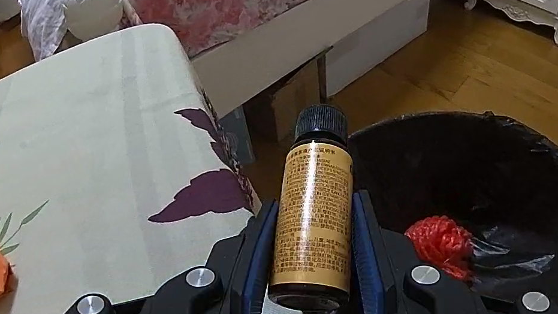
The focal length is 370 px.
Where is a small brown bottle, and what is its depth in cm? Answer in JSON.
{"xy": [313, 217], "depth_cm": 10.3}
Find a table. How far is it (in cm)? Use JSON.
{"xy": [83, 97], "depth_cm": 23.7}
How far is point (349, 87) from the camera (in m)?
1.254
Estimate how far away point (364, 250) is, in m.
0.090
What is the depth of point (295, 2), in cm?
81.4
